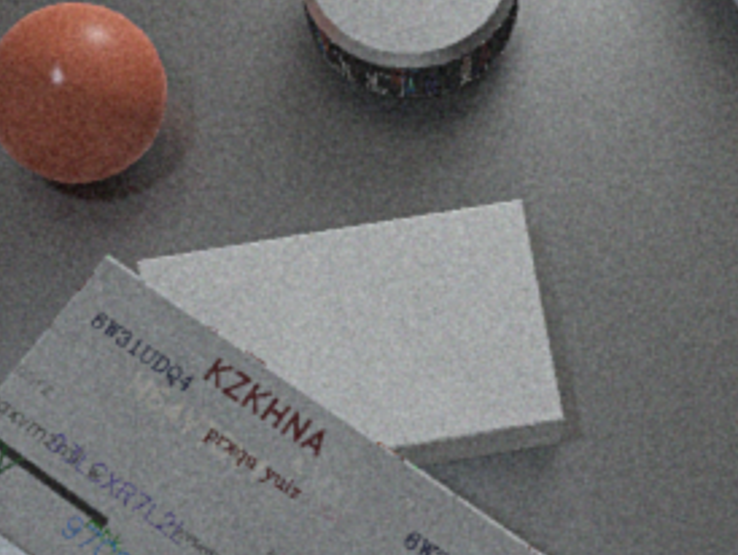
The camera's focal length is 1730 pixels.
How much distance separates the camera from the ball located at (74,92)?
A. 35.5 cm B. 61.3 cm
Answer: B
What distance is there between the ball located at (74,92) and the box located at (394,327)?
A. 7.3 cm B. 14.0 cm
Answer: B
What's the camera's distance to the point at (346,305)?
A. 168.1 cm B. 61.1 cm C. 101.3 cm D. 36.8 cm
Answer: B
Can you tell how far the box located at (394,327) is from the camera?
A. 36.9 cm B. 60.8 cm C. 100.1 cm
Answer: B
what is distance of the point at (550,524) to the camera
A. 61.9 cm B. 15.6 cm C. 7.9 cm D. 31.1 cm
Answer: A
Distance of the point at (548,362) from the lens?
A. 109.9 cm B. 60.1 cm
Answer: B
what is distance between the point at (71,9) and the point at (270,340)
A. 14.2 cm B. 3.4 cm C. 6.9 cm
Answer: A
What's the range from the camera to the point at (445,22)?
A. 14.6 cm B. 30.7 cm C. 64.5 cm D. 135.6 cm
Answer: C
